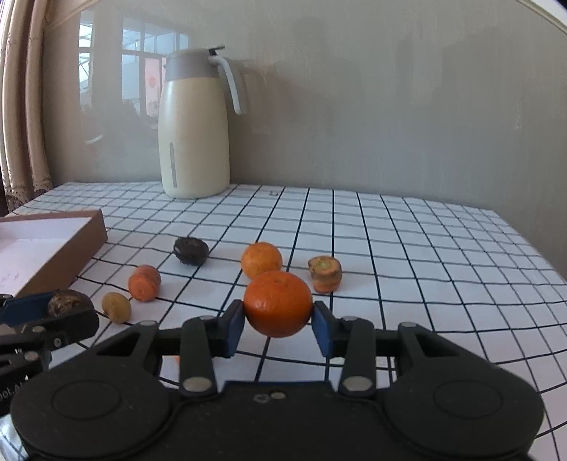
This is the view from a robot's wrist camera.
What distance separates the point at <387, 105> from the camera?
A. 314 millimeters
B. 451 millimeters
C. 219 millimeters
B
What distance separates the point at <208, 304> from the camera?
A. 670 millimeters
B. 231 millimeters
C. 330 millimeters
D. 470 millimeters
B
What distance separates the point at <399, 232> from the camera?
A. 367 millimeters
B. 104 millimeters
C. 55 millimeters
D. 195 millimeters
A
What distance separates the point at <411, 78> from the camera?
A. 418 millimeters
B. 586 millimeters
A
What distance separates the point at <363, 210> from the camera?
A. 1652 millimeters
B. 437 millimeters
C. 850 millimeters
B
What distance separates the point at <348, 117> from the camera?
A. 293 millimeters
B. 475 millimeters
B
